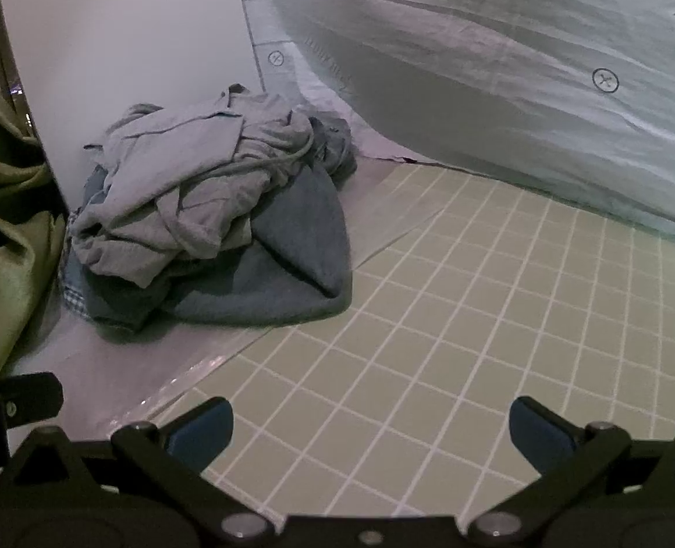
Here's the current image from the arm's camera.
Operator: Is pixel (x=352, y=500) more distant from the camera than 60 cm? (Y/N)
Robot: N
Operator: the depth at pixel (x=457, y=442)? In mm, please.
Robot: 267 mm
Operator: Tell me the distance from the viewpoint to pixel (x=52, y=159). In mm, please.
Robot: 430 mm
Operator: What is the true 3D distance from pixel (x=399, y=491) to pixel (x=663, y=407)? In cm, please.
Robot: 21.4 cm
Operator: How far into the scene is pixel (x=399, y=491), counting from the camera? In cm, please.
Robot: 24.6 cm
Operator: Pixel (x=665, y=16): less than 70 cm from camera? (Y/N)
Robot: Y
